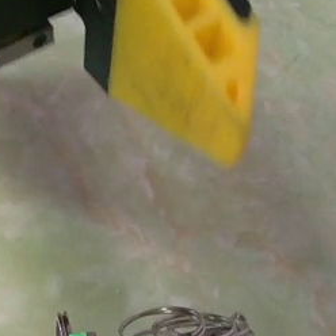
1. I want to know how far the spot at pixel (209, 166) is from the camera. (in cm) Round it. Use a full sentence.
Looking through the camera, the spot at pixel (209, 166) is about 39cm away.
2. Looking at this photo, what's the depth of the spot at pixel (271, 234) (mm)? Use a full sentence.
The spot at pixel (271, 234) lies at roughly 370mm from the camera.
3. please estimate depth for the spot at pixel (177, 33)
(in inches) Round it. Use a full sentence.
In this image, the depth of the spot at pixel (177, 33) is roughly 6in.
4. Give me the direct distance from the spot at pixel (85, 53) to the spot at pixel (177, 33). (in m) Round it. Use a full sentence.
The vector from the spot at pixel (85, 53) to the spot at pixel (177, 33) has a length of 0.06m.
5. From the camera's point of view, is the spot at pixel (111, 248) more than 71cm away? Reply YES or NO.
NO
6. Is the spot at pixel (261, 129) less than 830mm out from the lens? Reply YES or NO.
YES
